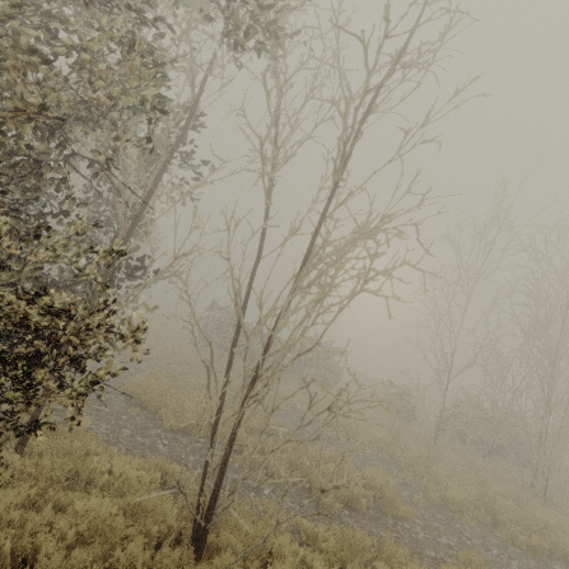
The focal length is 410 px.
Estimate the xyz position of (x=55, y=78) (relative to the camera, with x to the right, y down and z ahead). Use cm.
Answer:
(-295, -271, 529)

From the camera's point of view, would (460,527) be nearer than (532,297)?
Yes

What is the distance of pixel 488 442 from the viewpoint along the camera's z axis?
21010 millimetres

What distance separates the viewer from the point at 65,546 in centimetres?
620

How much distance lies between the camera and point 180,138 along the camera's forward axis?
8340 millimetres

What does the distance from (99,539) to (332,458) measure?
965cm

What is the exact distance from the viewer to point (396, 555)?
27.3 ft

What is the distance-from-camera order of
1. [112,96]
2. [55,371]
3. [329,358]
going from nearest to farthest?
[55,371] < [112,96] < [329,358]

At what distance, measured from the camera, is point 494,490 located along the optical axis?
15721mm

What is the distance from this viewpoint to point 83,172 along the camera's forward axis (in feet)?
94.4

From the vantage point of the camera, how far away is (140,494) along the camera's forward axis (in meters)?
7.24

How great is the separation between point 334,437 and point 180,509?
11.3 metres

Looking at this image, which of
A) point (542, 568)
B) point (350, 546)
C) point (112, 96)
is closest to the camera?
point (112, 96)

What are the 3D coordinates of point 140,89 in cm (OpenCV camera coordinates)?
(-189, -261, 533)

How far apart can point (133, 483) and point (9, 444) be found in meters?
2.12

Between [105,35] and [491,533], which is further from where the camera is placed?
[491,533]

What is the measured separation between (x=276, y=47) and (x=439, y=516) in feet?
44.7

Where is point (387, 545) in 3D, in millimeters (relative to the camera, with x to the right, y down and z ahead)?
(2096, 5074, 8558)

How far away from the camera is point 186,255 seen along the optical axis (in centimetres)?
955

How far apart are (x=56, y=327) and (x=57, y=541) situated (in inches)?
141

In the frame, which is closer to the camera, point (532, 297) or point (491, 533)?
point (491, 533)

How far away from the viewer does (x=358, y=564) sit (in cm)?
798

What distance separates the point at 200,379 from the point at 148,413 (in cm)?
417
